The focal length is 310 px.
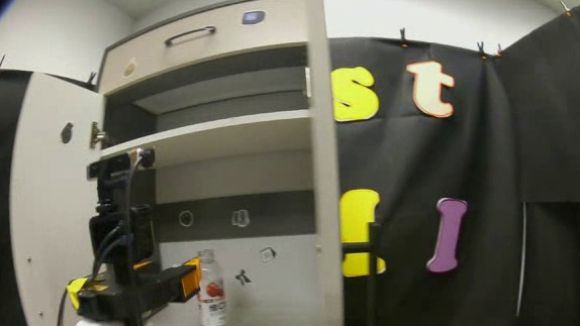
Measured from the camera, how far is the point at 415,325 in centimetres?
89.5

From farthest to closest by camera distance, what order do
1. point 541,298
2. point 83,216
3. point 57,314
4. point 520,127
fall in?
point 520,127
point 541,298
point 83,216
point 57,314

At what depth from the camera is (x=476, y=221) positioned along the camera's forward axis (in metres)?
0.96

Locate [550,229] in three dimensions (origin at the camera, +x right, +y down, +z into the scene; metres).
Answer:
(0.942, 0.158, 0.781)

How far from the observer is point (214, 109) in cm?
87.0

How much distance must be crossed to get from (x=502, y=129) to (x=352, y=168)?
2.281 ft

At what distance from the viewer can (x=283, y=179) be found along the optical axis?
31.70 inches

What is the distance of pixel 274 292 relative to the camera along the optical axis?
745mm

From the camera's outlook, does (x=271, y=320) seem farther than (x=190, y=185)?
No

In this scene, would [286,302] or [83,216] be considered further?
[286,302]

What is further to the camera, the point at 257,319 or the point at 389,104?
the point at 389,104

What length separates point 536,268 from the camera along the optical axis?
31.85 inches

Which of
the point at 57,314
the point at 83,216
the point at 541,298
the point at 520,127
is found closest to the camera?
the point at 57,314

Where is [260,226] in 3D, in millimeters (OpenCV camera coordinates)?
(-78, 188, 787)

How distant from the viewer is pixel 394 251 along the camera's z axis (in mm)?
959

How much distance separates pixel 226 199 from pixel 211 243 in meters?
0.14

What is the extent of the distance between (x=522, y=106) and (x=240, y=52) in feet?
3.60

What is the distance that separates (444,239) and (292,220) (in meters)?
0.58

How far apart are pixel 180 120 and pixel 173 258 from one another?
0.47 metres

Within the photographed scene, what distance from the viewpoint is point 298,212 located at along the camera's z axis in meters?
0.78

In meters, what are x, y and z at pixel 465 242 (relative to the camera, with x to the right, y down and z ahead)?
(0.639, 0.282, 0.948)

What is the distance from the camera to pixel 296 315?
675 mm

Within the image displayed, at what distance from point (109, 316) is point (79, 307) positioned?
0.05m
